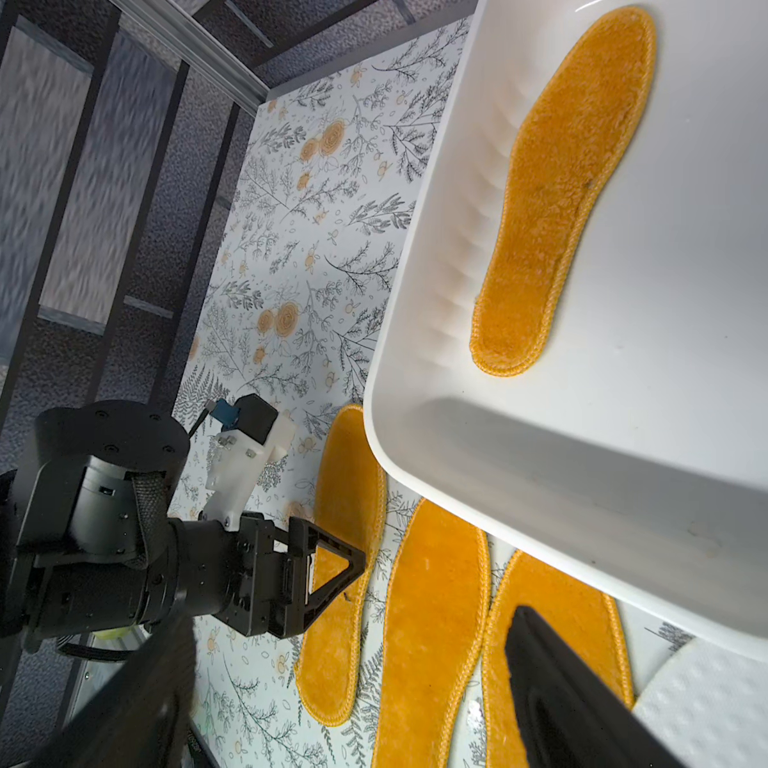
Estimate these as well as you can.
* **fingers to the fuzzy orange foot-shaped insole @ (582, 121) forward along the tool axis:** 271 millimeters
* **the fuzzy orange foot-shaped insole @ (582, 121) side-to-side offset from the jaws:** right: 155 millimeters
